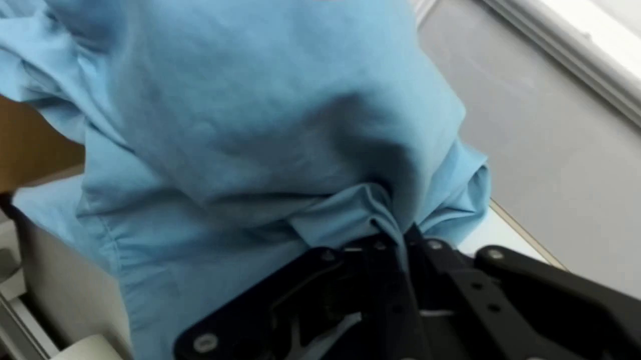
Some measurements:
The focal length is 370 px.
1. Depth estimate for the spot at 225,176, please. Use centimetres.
12.4 cm
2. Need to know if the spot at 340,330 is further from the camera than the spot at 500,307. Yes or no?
yes
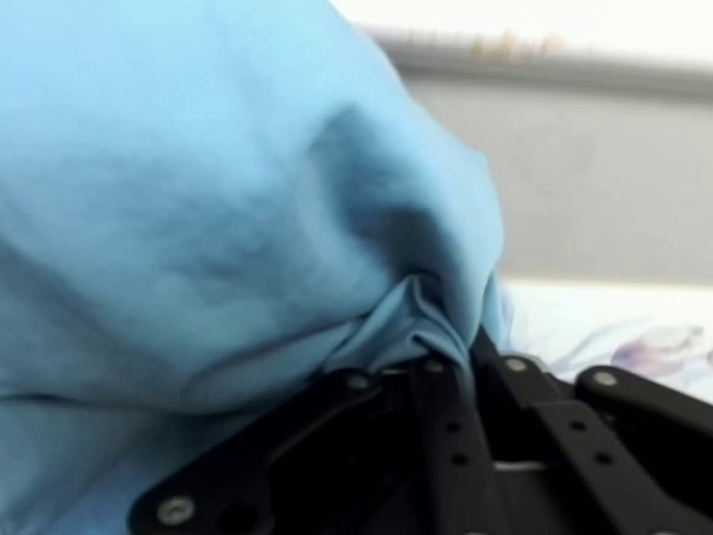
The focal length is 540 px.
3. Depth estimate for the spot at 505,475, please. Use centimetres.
9.2 cm
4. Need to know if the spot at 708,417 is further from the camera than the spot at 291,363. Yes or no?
no
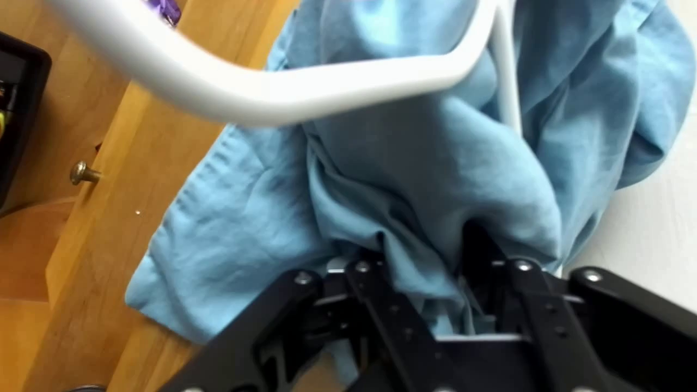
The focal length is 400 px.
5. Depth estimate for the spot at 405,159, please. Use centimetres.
11.2 cm
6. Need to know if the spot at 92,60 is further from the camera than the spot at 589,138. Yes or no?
yes
